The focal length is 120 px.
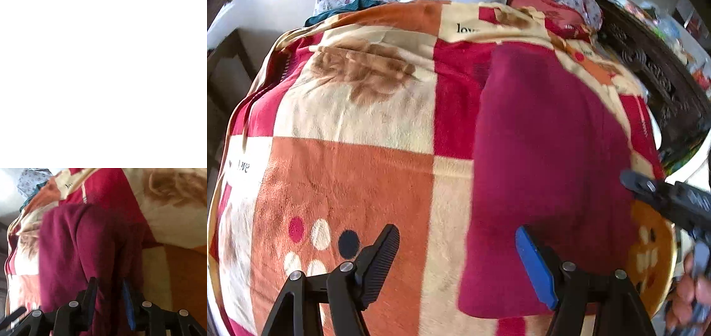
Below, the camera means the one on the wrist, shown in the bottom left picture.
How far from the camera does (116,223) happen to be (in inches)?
6.22

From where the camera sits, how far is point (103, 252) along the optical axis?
0.140 metres

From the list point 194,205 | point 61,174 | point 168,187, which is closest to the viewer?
point 194,205

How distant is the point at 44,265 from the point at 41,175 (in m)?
0.812

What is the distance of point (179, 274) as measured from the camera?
151 mm

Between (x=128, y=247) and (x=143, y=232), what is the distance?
0.135 feet

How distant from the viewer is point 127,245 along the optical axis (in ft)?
0.521

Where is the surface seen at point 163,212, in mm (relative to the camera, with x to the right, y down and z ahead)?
(106, -70, 193)

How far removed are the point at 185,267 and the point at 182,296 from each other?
0.044 metres

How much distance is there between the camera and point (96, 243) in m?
0.140

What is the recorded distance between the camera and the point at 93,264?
0.138 m

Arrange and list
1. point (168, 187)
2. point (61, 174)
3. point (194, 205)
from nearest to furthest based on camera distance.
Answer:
1. point (194, 205)
2. point (168, 187)
3. point (61, 174)

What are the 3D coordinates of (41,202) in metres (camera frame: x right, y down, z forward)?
(-0.267, -0.207, 0.443)

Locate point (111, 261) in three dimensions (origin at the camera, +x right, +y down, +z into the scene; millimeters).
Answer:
(9, 12, 143)

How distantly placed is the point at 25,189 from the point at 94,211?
37.14 inches

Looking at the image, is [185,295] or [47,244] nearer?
[185,295]

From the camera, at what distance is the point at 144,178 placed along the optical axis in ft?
0.795

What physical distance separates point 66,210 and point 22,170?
3.114 ft

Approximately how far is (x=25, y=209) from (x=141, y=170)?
532 millimetres

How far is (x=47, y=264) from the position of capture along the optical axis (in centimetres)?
18.9

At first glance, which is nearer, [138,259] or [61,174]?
[138,259]

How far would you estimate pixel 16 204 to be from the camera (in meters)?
1.190

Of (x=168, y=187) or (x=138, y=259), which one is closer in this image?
(x=138, y=259)
